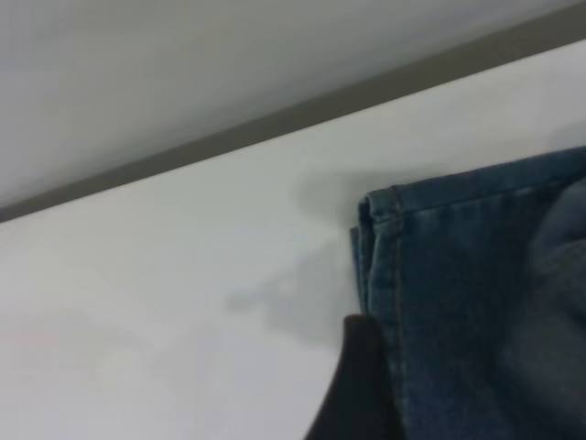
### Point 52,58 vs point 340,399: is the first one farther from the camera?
Yes

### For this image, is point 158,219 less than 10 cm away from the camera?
No

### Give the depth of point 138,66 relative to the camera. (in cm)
31.5

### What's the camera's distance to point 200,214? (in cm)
34.3

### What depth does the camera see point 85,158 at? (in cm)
37.0

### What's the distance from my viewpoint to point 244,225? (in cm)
33.8

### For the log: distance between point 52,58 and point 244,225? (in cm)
13.5

